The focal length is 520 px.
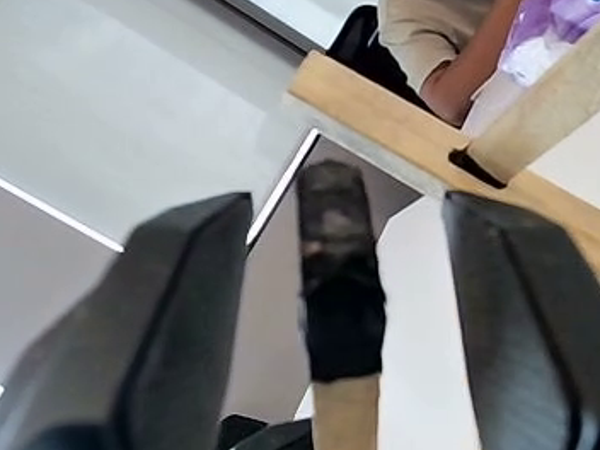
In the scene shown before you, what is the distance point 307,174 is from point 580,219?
0.18m

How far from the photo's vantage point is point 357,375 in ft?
0.31

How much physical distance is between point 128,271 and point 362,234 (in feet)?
0.12

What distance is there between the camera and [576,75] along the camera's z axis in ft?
0.60

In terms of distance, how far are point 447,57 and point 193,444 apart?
97.7cm

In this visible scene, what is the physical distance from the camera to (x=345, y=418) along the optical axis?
10.2 centimetres

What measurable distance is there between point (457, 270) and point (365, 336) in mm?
23

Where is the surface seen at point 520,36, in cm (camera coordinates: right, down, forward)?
(26.5, -22.6, 59.5)

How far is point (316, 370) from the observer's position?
0.09m

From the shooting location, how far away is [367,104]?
0.26 metres

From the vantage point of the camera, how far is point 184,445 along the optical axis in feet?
0.24

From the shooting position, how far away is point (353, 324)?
0.09 m

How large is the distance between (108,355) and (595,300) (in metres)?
0.06

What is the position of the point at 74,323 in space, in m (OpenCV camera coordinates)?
(-0.028, 0.012, 0.067)

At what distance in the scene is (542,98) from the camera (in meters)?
0.20

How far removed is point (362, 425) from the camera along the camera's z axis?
10.4cm

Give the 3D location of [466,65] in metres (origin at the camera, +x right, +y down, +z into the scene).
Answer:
(0.291, -0.279, 0.874)
